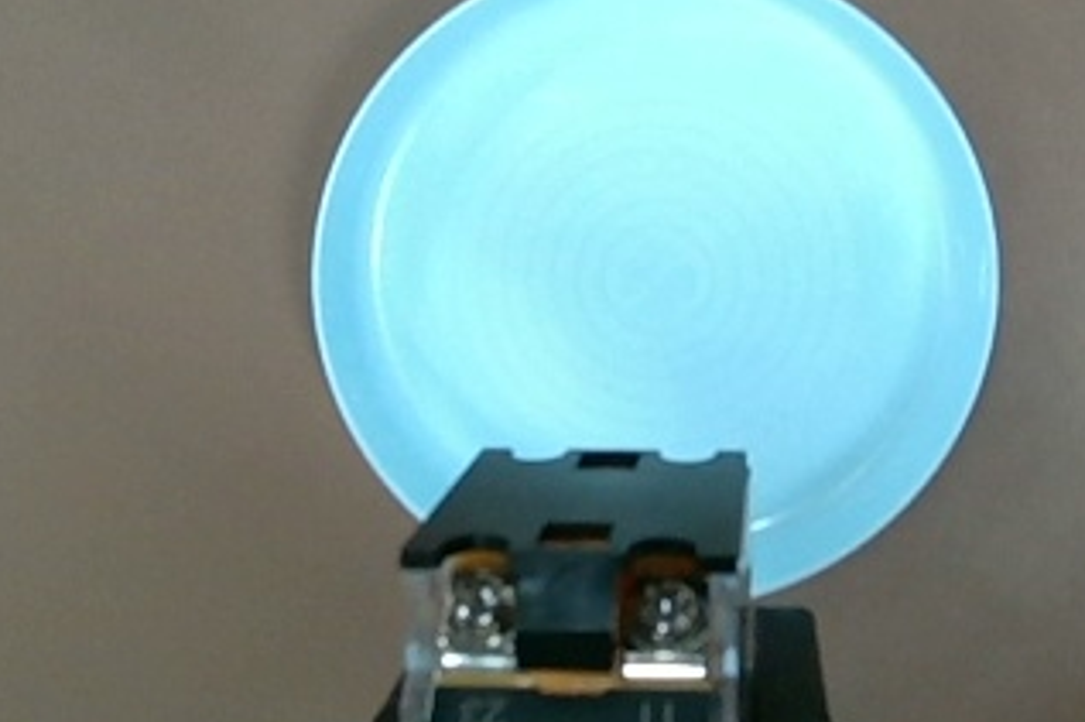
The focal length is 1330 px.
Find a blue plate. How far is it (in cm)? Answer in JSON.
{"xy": [658, 203], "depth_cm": 36.8}
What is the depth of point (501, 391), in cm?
37.8
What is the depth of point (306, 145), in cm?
36.6
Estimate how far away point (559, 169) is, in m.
0.36
